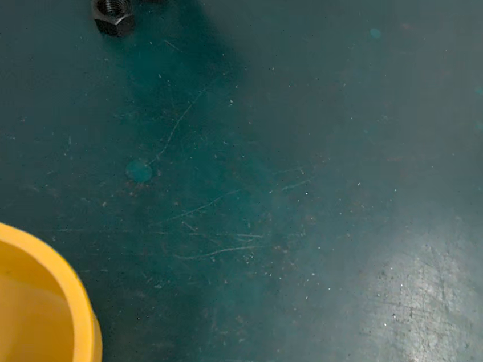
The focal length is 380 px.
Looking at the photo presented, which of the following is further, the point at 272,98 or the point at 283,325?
the point at 272,98

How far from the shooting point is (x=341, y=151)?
0.260m

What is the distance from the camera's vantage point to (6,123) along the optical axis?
10.13 inches

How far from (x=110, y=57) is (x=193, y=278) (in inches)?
5.71

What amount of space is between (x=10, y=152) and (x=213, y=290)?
13.3cm

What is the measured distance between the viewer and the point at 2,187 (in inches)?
9.62

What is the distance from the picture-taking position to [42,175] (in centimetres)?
24.7

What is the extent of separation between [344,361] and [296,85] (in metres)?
0.176

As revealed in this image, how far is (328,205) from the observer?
0.246 m

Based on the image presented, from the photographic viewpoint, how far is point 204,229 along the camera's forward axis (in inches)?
9.41

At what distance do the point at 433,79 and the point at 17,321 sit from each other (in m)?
0.304

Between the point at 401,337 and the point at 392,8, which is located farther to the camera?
the point at 392,8

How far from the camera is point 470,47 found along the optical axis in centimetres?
30.1

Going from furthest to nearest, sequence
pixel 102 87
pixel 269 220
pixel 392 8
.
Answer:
pixel 392 8, pixel 102 87, pixel 269 220

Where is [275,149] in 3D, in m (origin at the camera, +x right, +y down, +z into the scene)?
(0.025, -0.020, 0.259)

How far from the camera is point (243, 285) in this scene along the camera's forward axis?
0.228 metres

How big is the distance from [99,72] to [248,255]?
5.66 inches

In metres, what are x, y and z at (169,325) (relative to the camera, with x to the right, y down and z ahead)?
(-0.035, 0.072, 0.221)

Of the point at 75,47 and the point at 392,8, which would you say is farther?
the point at 392,8

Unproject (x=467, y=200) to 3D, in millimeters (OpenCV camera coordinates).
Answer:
(165, 14, 251)

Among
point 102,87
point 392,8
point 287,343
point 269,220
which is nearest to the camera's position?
point 287,343

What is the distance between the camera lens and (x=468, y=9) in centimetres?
31.7

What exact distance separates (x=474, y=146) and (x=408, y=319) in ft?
0.460
